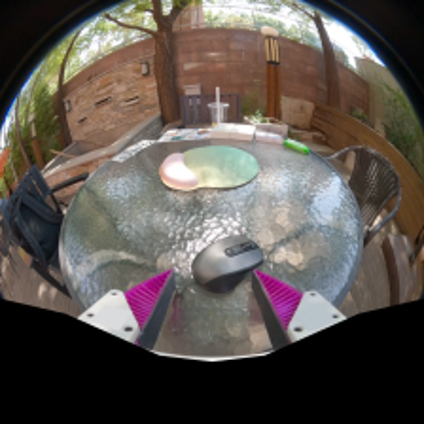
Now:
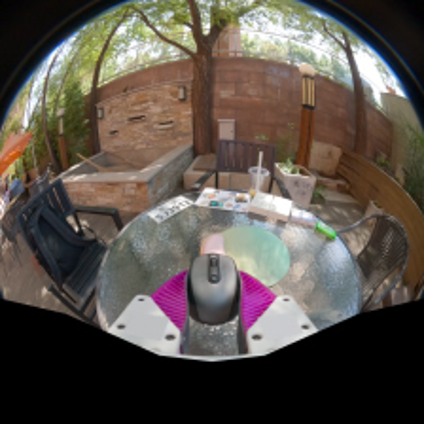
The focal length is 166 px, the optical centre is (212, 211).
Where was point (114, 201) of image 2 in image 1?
hidden
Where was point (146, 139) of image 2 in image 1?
[114, 118]
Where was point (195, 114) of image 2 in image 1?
[160, 85]
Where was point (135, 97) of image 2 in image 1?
[99, 82]
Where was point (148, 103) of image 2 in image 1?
[113, 84]
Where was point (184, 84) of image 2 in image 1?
[146, 59]
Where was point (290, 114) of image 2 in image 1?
[257, 73]
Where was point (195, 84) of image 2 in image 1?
[157, 57]
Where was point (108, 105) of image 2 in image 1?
[75, 96]
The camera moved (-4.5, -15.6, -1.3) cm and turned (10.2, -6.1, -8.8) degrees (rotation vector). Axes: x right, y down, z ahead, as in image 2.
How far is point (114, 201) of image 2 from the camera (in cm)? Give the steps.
Match in image 1: hidden, so can't triangulate
Estimated depth ≈ 188.5 cm
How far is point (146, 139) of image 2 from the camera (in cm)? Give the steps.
Match in image 1: (114, 118)
Lens distortion: too large to triangulate
Estimated depth ≈ 320.1 cm
